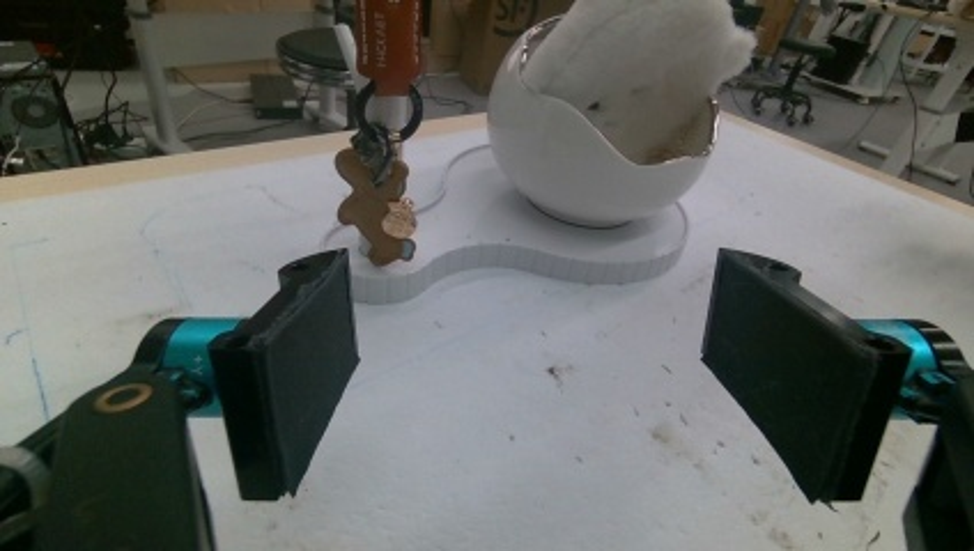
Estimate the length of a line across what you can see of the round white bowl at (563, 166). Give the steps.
True size ~ 12.3 cm
Edges: (495, 87), (689, 187)
Size in pixels = sqrt((689 - 495)**2 + (187 - 87)**2) = 218 px
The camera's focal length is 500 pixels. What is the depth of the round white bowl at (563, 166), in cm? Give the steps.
Depth = focal length * true size / size in pixels = 500 * 12.3 / 218 = 28.2 cm
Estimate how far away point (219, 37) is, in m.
1.72
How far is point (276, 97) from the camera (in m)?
2.06
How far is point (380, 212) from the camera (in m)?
0.23
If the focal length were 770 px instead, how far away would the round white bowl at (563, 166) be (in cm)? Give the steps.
Depth = focal length * true size / size in pixels = 770 * 12.3 / 218 = 43.4 cm
